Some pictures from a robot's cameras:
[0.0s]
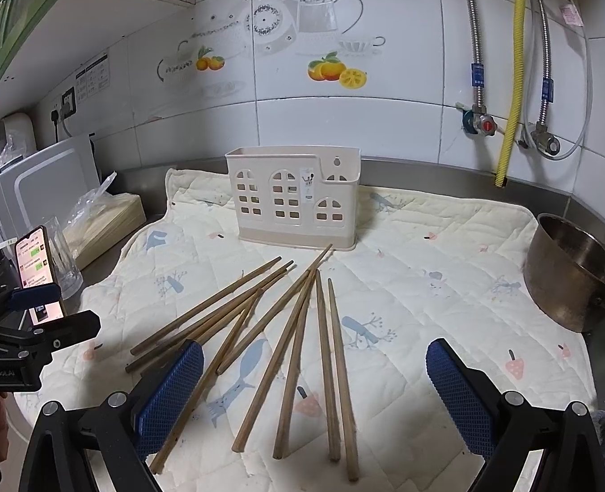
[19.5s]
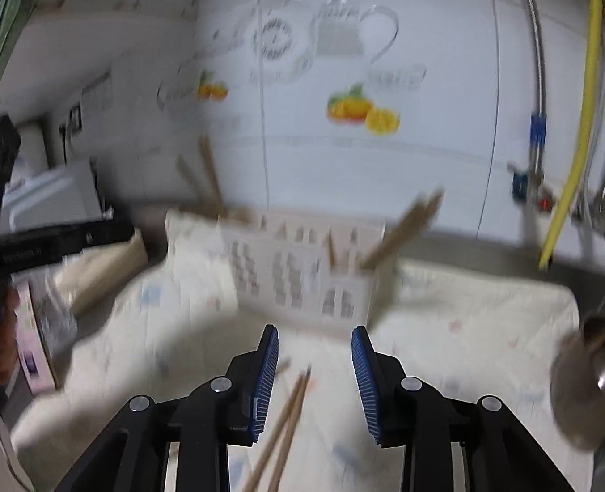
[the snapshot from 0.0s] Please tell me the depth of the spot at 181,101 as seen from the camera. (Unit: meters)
Estimated at 0.485 metres.

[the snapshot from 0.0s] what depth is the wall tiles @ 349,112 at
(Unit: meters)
Depth: 0.435 metres.

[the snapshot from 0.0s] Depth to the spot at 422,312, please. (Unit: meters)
Looks like 0.286 metres.

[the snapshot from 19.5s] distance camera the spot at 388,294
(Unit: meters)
About 0.389 metres.

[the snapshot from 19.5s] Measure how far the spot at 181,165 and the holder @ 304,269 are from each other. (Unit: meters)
0.352 metres or so.

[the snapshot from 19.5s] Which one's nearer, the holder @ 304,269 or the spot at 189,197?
The holder @ 304,269 is closest.

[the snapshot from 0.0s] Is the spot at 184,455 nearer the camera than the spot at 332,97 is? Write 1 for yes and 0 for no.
1

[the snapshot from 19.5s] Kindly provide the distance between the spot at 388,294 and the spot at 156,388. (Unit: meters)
I'd say 0.345 metres.

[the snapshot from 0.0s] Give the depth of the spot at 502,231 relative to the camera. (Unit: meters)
Roughly 0.399 metres.

